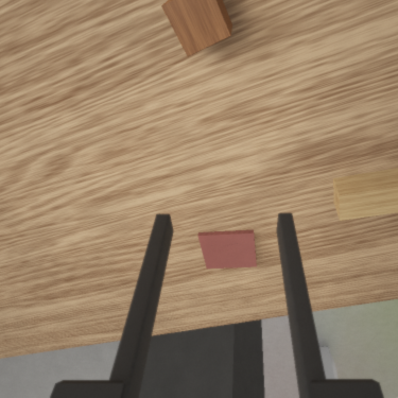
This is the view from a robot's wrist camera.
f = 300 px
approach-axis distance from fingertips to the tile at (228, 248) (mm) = 172
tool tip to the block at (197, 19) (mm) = 150
